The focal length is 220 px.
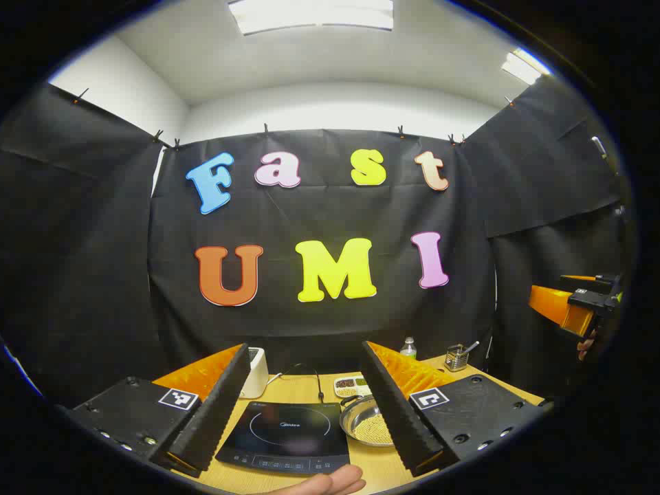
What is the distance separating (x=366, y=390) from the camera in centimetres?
57.9

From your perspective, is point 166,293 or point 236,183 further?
point 236,183

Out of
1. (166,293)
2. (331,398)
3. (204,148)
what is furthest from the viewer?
(204,148)

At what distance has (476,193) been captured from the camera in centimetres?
97.1

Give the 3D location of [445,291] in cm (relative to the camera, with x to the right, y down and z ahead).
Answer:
(53.8, 22.5, 90.1)

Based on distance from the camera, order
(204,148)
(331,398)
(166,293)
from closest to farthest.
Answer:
(331,398)
(166,293)
(204,148)

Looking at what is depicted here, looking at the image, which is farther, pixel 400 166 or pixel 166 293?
pixel 400 166

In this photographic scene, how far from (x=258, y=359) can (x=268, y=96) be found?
2.277m

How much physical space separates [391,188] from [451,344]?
0.893m

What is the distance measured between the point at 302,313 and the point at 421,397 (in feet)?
2.818

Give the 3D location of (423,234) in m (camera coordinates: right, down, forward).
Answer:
(0.438, -0.072, 0.965)

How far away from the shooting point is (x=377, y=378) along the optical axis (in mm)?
104

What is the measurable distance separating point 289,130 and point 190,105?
163.0cm

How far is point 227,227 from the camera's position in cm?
90.4

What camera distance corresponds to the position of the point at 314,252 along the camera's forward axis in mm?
933

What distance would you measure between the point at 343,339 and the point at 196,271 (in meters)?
0.725

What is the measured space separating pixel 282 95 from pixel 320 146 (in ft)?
4.017

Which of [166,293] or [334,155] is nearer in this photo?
[166,293]

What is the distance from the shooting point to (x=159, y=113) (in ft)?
3.547

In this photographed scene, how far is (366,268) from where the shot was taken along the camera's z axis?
3.087 ft

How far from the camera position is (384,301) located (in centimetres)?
91.2

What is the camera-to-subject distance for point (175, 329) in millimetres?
742

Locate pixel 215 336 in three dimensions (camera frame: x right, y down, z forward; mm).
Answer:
(-484, 437, 778)
